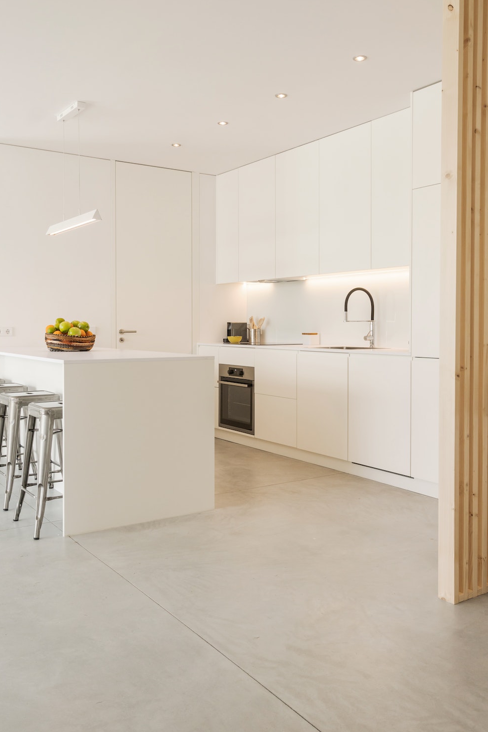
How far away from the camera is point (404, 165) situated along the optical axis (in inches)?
179

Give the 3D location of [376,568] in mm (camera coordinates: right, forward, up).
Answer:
(620, 3102, -942)

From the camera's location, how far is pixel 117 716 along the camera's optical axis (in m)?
1.96

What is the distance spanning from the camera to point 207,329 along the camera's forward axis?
6.86 metres

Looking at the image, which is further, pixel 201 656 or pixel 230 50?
pixel 230 50

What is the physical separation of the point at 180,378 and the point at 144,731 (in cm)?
230

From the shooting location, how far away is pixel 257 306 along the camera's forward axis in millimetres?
6793

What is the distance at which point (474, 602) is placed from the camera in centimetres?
275

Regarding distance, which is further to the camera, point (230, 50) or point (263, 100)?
point (263, 100)

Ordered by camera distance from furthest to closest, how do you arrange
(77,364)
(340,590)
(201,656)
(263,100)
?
1. (263,100)
2. (77,364)
3. (340,590)
4. (201,656)

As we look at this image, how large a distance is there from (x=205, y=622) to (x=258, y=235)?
426cm

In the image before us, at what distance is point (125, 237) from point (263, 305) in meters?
1.54

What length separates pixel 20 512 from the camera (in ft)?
13.2

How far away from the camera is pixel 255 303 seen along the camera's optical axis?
6.82m

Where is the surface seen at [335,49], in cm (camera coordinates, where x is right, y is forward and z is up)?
(53, 365, 182)

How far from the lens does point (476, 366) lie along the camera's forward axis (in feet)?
8.92

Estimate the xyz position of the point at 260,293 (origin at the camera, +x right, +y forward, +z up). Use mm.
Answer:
(176, 6746, 753)

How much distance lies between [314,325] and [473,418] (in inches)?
133

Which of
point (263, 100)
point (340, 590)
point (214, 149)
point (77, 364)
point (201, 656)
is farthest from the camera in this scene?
point (214, 149)

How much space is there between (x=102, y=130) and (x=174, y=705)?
14.7 feet

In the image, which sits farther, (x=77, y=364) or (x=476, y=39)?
(x=77, y=364)

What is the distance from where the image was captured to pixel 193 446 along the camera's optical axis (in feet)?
13.3

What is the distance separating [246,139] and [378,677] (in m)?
4.44
